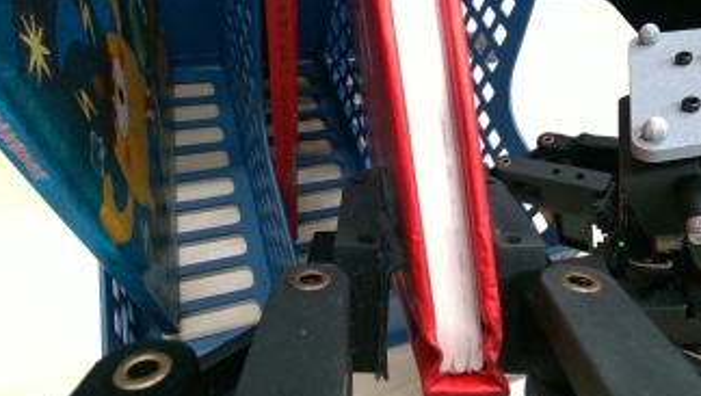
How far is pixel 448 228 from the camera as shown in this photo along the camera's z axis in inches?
3.02

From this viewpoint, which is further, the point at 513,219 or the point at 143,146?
the point at 143,146

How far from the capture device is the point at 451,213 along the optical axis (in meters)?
0.08

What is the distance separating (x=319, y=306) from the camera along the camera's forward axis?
69 mm

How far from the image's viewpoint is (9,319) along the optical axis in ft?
0.91

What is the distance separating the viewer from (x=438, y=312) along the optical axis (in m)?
0.08

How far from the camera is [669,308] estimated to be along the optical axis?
13.6 cm

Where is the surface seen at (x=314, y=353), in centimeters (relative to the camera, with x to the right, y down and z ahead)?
(-0.4, 1.9, 6.0)

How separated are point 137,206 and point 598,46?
536mm

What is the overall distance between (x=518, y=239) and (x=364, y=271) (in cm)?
2.7

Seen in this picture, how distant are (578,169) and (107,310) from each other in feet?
0.67

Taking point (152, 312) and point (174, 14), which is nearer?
point (152, 312)

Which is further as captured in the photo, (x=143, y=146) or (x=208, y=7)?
(x=208, y=7)

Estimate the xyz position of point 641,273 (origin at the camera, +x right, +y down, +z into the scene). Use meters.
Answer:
(0.095, 0.025, 0.147)

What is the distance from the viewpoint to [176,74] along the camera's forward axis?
0.39 meters

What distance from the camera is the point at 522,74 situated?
0.48m

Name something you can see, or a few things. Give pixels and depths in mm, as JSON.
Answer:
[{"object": "blue picture book", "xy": [55, 89], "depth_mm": 141}, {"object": "red book", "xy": [431, 143], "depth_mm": 77}]

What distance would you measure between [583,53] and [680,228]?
462 mm
